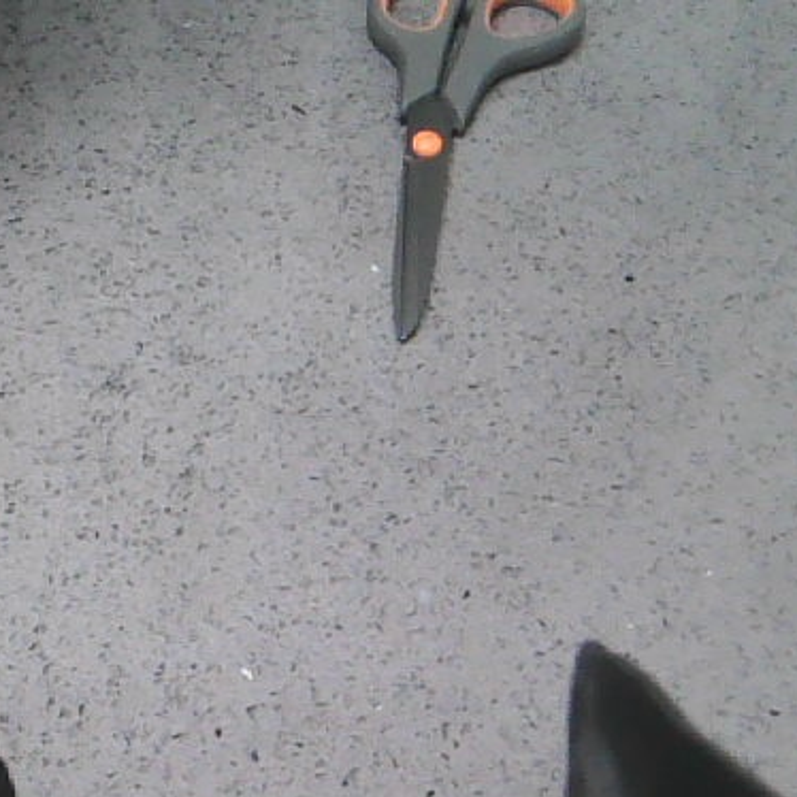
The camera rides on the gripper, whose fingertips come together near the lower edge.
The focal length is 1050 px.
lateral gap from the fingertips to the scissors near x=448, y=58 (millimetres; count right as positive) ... 57
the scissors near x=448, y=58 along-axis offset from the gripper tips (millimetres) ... 309
